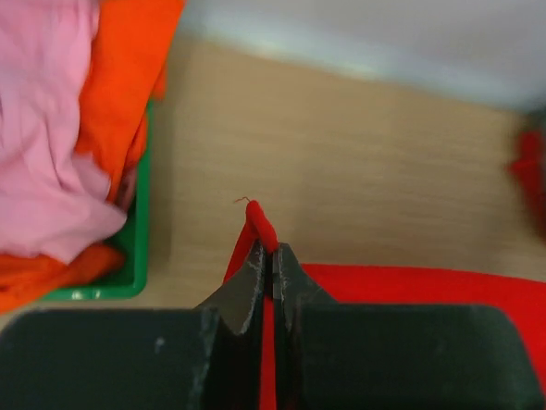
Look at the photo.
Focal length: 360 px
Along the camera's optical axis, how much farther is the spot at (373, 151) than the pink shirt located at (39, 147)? 181 mm
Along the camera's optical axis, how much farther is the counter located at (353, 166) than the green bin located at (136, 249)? 145 mm
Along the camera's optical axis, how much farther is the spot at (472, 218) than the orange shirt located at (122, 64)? 141 mm
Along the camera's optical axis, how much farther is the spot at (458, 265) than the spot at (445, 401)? 516 mm
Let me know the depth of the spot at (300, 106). 541 mm
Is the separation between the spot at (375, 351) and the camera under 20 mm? No
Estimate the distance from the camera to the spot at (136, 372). 30 mm
